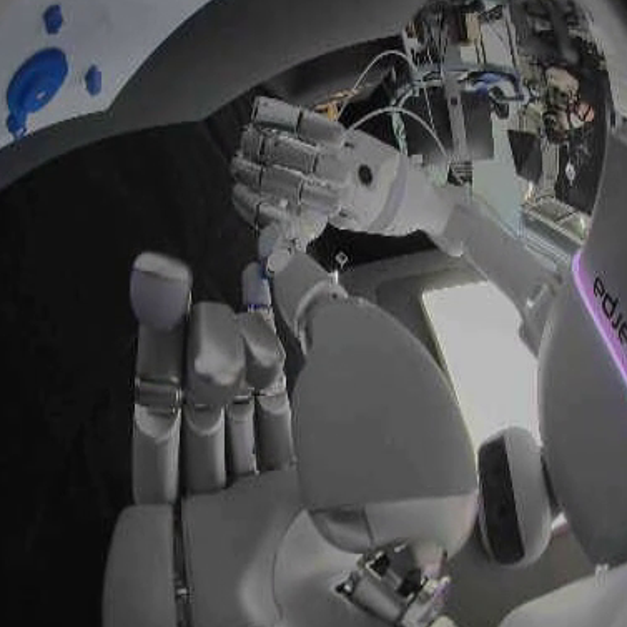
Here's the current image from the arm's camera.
* **more remote of the spot at pixel (403, 281) and the spot at pixel (117, 168):** spot at pixel (403, 281)
* **the spot at pixel (438, 286) depth (inches):** 80.1
* **camera depth of the spot at pixel (448, 230) (inches):** 16.1
* **the spot at pixel (461, 306) camera range (inches):** 70.3
* **camera range to the spot at pixel (441, 225) (inches):** 16.0
* **the spot at pixel (466, 250) depth estimate (inches):** 15.7
